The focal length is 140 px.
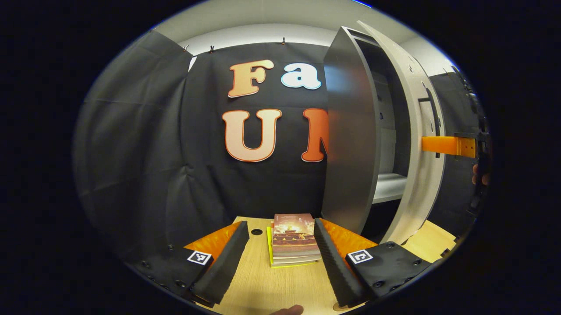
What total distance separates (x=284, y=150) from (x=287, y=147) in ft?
0.074

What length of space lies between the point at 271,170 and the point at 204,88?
0.726 m

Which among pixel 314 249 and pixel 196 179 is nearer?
pixel 314 249

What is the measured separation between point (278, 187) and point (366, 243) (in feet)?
2.249

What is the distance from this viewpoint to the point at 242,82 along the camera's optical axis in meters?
0.708

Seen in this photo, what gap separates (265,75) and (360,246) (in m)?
0.934

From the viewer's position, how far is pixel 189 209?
0.670 metres

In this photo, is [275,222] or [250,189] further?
[250,189]

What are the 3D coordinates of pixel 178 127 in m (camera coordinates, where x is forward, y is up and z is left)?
(0.628, 0.211, 0.577)

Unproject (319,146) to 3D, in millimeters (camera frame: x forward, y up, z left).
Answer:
(717, 83, -214)

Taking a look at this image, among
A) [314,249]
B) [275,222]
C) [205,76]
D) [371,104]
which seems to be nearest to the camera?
[371,104]

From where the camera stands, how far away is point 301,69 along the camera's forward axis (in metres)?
0.706

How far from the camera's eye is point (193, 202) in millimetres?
705

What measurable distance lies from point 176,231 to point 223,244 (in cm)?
81.2

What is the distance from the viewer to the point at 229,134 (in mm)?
731

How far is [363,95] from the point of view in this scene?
0.890 ft

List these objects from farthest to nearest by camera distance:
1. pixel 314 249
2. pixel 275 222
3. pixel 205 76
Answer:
pixel 205 76, pixel 275 222, pixel 314 249

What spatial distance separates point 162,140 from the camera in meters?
0.537

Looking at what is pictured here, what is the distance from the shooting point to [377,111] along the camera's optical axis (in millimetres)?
237

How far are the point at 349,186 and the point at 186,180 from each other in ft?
2.668

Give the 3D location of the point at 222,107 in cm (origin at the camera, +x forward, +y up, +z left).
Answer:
(71.9, 34.7, 33.0)

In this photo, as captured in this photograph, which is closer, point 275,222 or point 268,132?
point 275,222

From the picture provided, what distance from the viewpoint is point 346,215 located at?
1.181 ft
